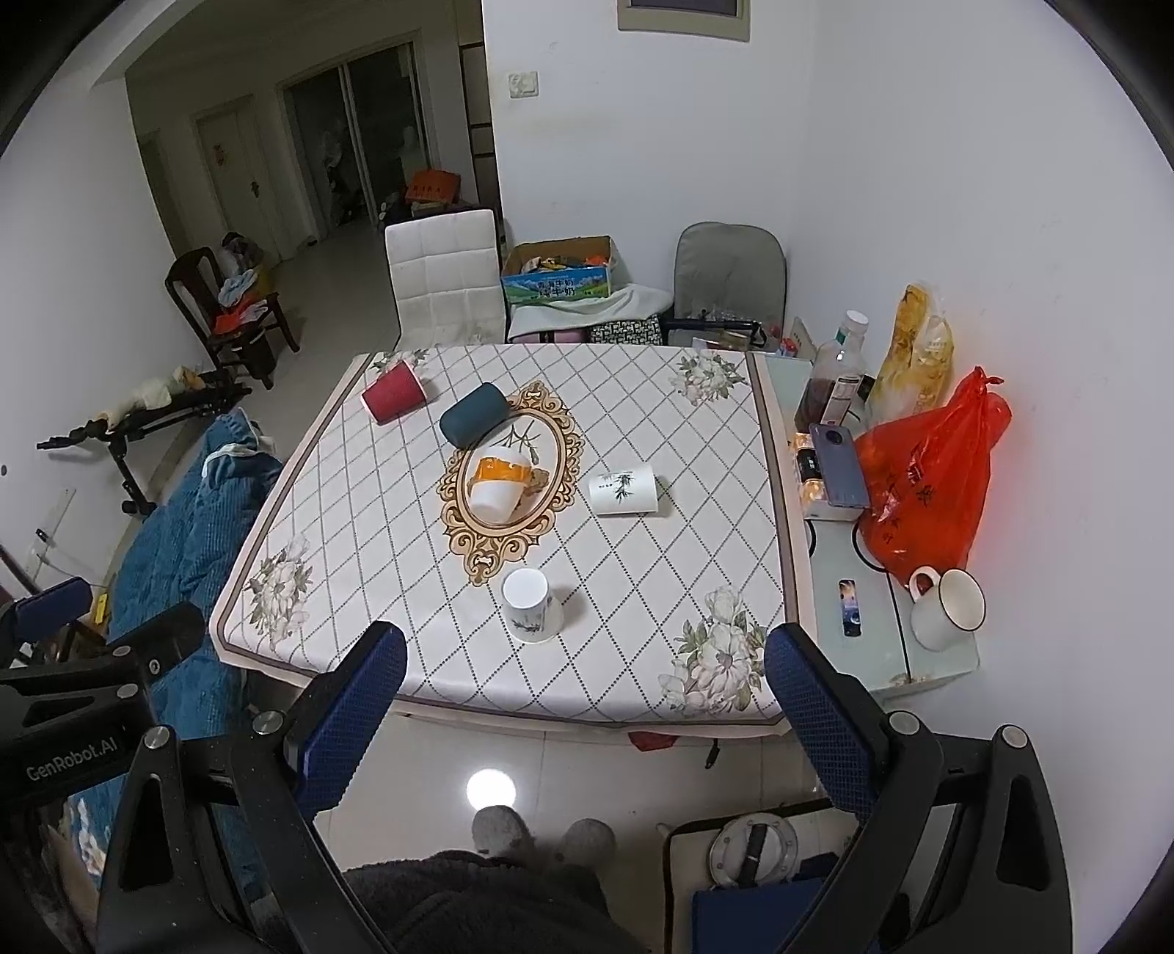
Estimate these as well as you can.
Q: If the orange-and-white cup at column 503, row 472 were spun around to face directly away from the white mug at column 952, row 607, which side of the picture would it be facing, left or right?
A: Left.
Q: Which side of the white mug needs a block so the red cup at column 397, row 392 can't slide sideways into it, left or right, from the camera's view?
A: Left.
Q: Turn this picture through a full turn: is the red cup at column 397, row 392 then on the right or left of it?
A: Left.
Q: A helper must lay a rope straight from the camera to one object. Which requires the longest rope, the red cup at column 397, row 392 or the white mug?
A: The red cup.
Q: Would the white mug need a longer hook than the red cup at column 397, row 392 to pull it in to the camera?
A: No.
